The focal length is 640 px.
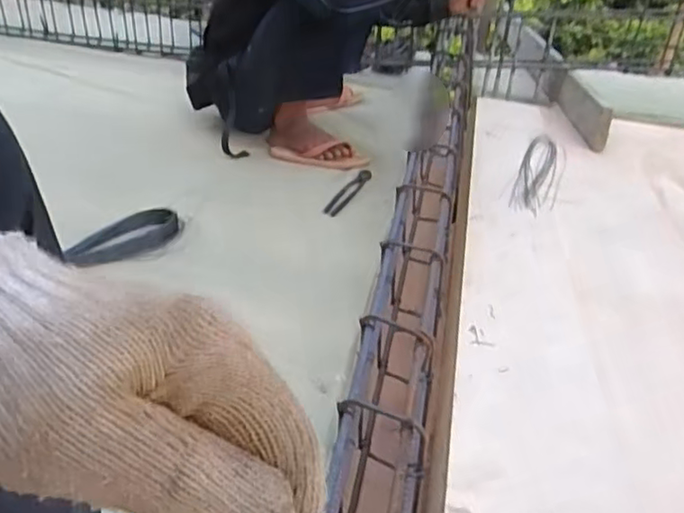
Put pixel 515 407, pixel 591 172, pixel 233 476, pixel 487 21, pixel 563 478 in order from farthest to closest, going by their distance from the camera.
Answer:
pixel 487 21
pixel 591 172
pixel 515 407
pixel 563 478
pixel 233 476

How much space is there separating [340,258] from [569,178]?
0.751m

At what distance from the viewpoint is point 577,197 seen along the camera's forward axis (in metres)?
1.534

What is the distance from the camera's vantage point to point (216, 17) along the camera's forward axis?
5.268 feet

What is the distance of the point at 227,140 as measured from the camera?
166.4cm

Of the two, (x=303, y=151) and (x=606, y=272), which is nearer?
(x=606, y=272)

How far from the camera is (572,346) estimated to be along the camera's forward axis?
3.311ft

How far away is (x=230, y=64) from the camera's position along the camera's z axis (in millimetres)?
1547

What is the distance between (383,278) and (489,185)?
0.573 m

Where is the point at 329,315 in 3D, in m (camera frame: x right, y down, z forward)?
(-0.020, 0.096, 1.044)

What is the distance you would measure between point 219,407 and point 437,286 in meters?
0.835

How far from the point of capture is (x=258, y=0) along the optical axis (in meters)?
1.490

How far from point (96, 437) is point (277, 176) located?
141.6cm

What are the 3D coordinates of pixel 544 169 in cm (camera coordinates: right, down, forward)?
(51.6, -22.2, 164.1)

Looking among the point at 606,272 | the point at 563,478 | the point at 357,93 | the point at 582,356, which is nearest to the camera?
the point at 563,478

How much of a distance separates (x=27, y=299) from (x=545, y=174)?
1.562m

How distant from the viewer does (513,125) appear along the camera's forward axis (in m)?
1.969

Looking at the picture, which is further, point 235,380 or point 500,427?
point 500,427

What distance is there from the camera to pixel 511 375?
937 millimetres

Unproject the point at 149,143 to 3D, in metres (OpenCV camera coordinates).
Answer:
(-0.520, -0.306, 1.741)

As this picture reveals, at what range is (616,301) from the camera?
1.134 m

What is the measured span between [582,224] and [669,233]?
0.178 meters

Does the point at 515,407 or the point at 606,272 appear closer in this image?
the point at 515,407
